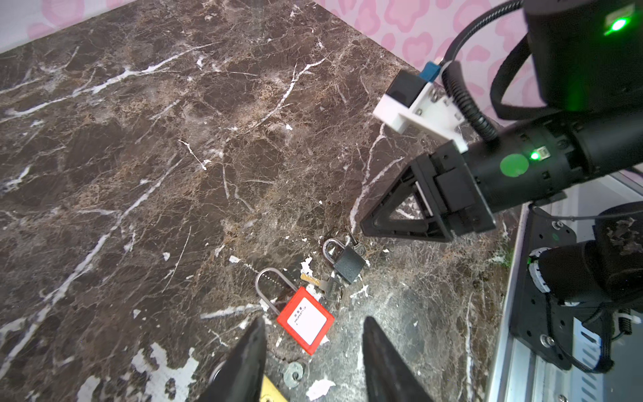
Operator: To center the gripper's aim on the small metal washer @ [295, 374], which vertical direction in the camera picture?
A. up
B. down
Robot: B
Operator: What is the depth value of the small metal washer @ [295, 374]?
A. 8.5 in
B. 30.9 in
C. 16.2 in
D. 58.9 in
Robot: A
Operator: what sideways move puts the gripper in line with the small metal washer @ [295, 374]?
Robot: left 0.6 in
